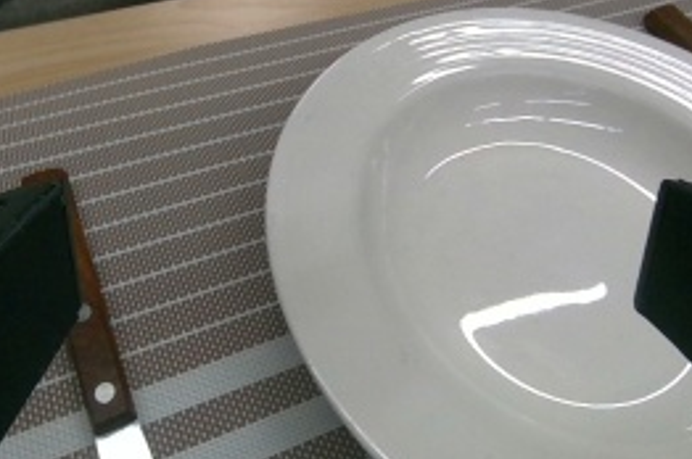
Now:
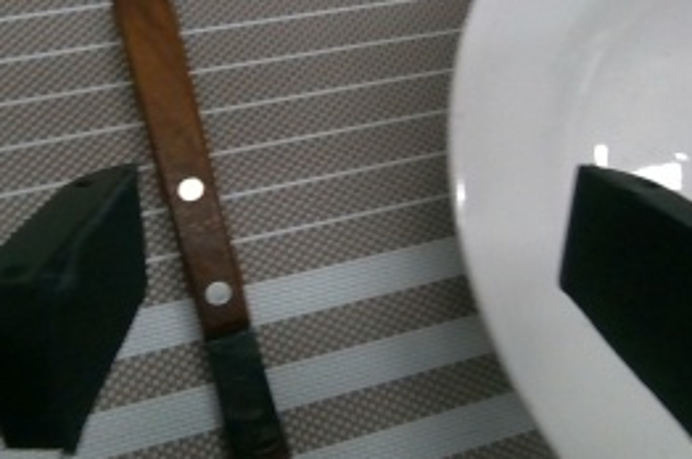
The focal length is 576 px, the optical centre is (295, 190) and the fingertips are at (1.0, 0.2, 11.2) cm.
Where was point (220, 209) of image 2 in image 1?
[110, 329]
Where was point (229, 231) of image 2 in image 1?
[119, 347]
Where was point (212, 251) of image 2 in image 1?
[100, 360]
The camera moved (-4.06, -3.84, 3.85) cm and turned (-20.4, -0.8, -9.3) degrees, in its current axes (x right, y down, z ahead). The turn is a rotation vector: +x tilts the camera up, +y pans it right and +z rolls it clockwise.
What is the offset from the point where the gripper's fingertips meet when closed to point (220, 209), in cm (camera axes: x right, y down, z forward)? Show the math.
Same point in image 1: (110, 329)
Lens distortion: small
Without the rotation = (110, 329) rotated by (20.4, 0.8, 9.3) degrees = (118, 91)
Disparity in y = 91 - 209 = -118 px
Pixels from centre = 91 - 190 = -99 px
Depth = (focal length × move down - pixels from centre × move ahead) / disparity = (576 × (-3.84) - (-99) × 3.85) / (-118) = (-2211.84 - (-381.15)) / (-118) = -1830.69 / (-118) = 15.5 cm
Right of the camera = (x - centre x) × depth / focal length = (220 - 295) × 15.5 / 576 = -2.0 cm
Down from the camera = (y - centre y) × depth / focal length = (209 - 190) × 15.5 / 576 = 0.5 cm
From the fingertips = (right, down, depth) - fingertips = (-2.0, 0.5, 15.5) - (1.0, 0.2, 11.2) = (-3.0, 0.3, 4.3) cm
Between the fingers? no
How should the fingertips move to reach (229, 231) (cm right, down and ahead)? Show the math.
Same point in image 1: (119, 347)
Lens distortion: small
Without the rotation = (119, 347) rotated by (20.4, 0.8, 9.3) degrees = (126, 110)
Disparity in y = 110 - 231 = -121 px
Pixels from centre = 110 - 190 = -80 px
Depth = (focal length × move down - pixels from centre × move ahead) / disparity = (576 × (-3.84) - (-80) × 3.85) / (-121) = (-2211.84 - (-308)) / (-121) = -1903.84 / (-121) = 15.7 cm
Right of the camera = (x - centre x) × depth / focal length = (229 - 295) × 15.7 / 576 = -1.8 cm
Down from the camera = (y - centre y) × depth / focal length = (231 - 190) × 15.7 / 576 = 1.1 cm
From the fingertips = (right, down, depth) - fingertips = (-1.8, 1.1, 15.7) - (1.0, 0.2, 11.2) = (-2.8, 0.9, 4.5) cm
Between the fingers? no
